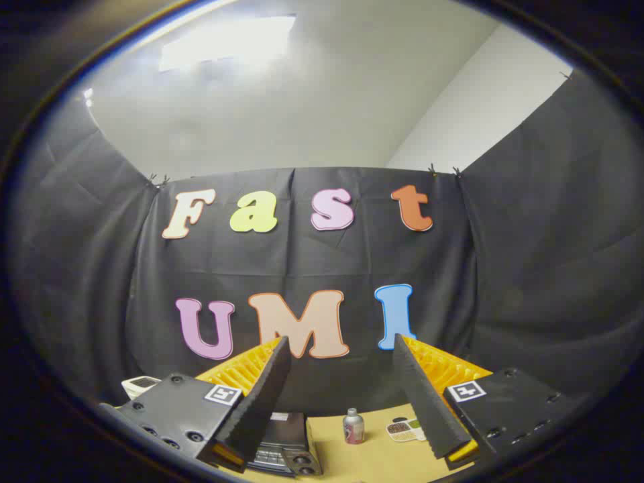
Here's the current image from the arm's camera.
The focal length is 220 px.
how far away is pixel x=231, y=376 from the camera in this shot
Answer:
8.2 centimetres, roughly.
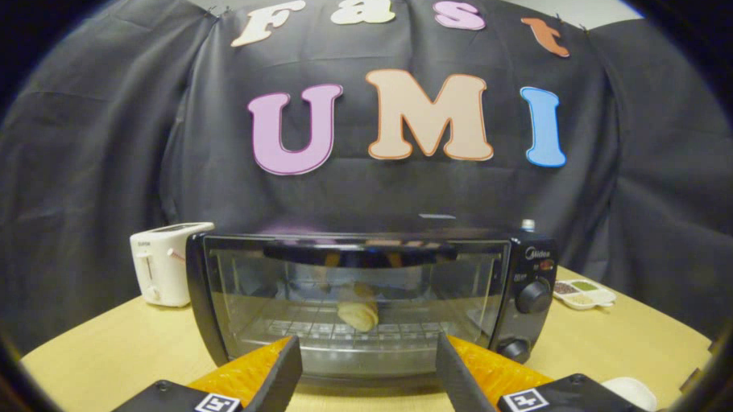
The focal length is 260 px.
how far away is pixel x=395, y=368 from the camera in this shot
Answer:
20.7 centimetres, roughly.
